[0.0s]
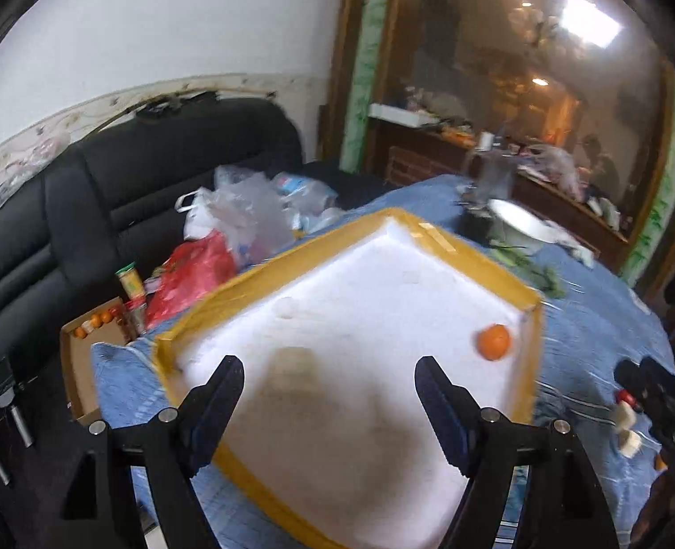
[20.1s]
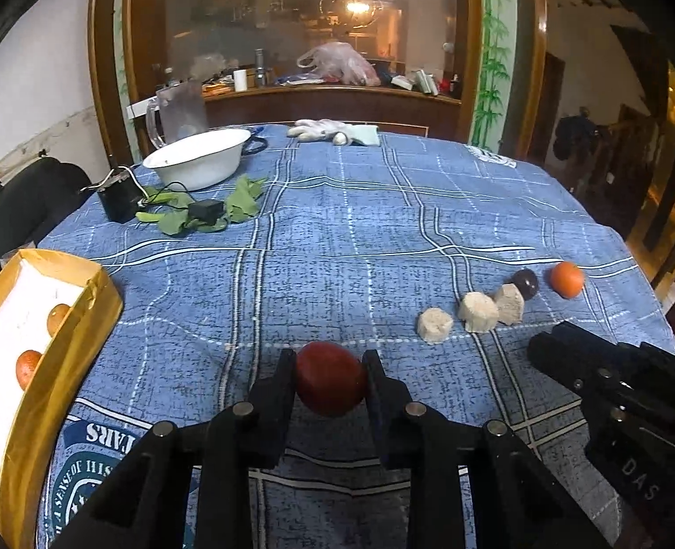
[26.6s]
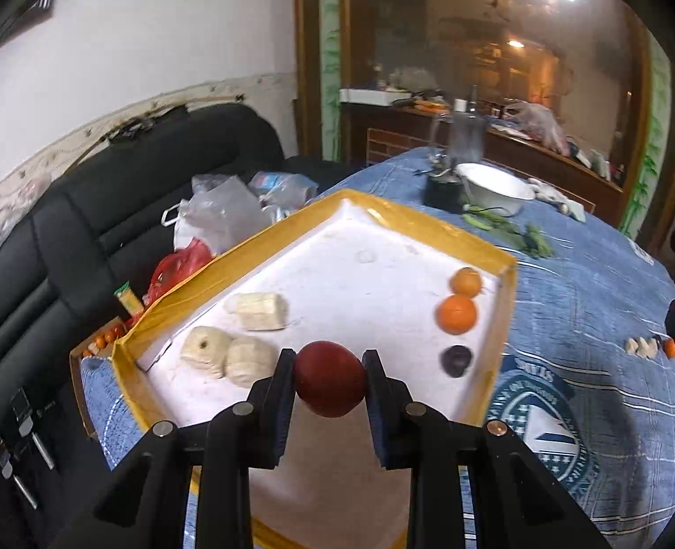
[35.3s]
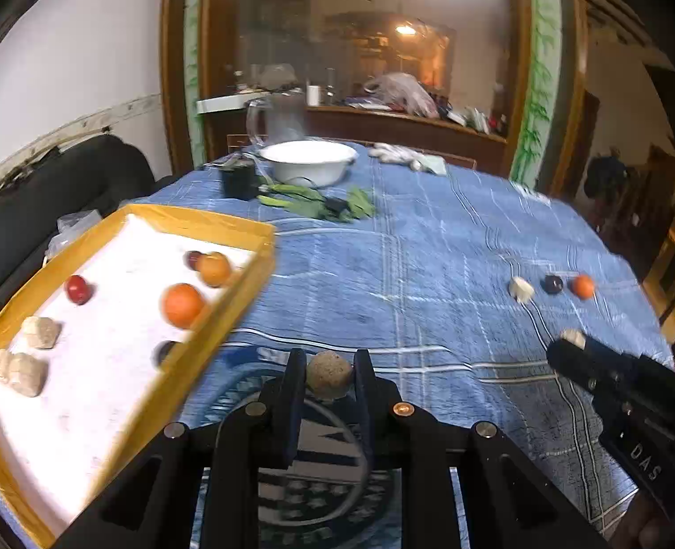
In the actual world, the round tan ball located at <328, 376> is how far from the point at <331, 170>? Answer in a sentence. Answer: The straight-line distance between the round tan ball located at <328, 376> and the point at <331, 170> is 34 cm.
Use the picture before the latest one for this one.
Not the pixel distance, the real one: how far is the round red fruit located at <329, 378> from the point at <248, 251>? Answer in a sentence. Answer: The 3D distance between the round red fruit located at <329, 378> and the point at <248, 251> comes to 18 cm.
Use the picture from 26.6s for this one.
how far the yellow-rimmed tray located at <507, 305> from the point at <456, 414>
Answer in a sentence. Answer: Taking depth into account, the yellow-rimmed tray located at <507, 305> and the point at <456, 414> are 11 cm apart.
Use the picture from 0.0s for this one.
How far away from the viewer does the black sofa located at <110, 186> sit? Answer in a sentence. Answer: As far as I can tell, the black sofa located at <110, 186> is 54 cm from the camera.
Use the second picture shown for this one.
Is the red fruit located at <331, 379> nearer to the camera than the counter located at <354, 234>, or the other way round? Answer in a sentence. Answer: The counter located at <354, 234> and the red fruit located at <331, 379> differ in depth, and the closer of them is the red fruit.
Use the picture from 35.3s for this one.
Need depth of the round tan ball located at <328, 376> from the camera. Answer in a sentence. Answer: From the lens, the round tan ball located at <328, 376> is about 11 cm away.
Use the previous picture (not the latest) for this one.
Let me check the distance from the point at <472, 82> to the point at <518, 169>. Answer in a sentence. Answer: Measured point to point, the point at <472, 82> and the point at <518, 169> are 43 cm apart.
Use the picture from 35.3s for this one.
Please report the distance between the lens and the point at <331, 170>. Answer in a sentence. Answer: From the lens, the point at <331, 170> is about 39 cm away.
